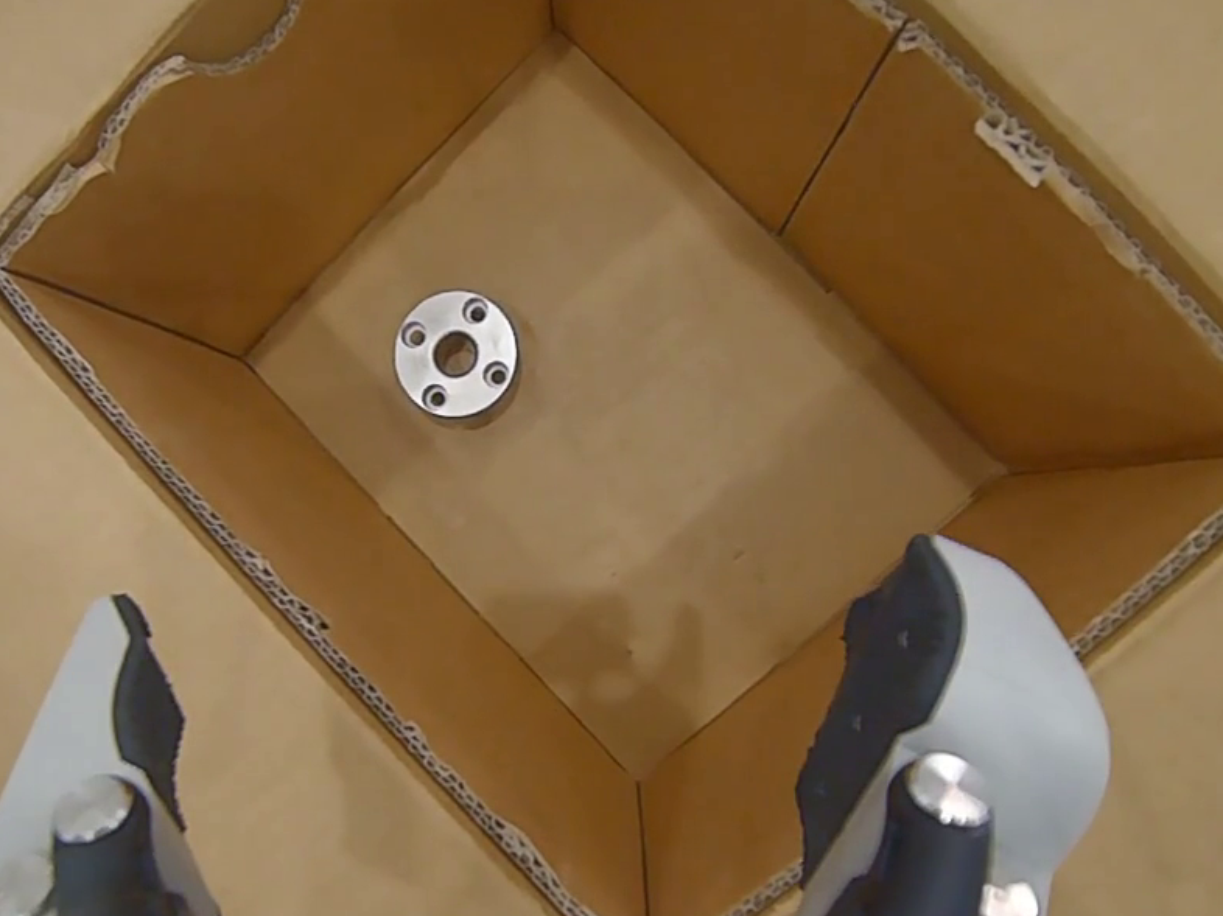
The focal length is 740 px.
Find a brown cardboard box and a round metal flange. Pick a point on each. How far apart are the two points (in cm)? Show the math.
Brown cardboard box: pixel (988, 154), depth ≈ 18.9 cm
Round metal flange: pixel (456, 353), depth ≈ 34.4 cm
Gap in the image plane ≈ 15.9 cm
Depth gap = 34.4 - 18.9 = 15.5 cm
Straight-line distance = √(gap in the image plane² + depth gap²) = √(15.9² + 15.5²) = 22.2 cm
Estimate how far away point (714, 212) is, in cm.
33.3
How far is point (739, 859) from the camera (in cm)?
22.6
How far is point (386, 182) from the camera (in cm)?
33.8
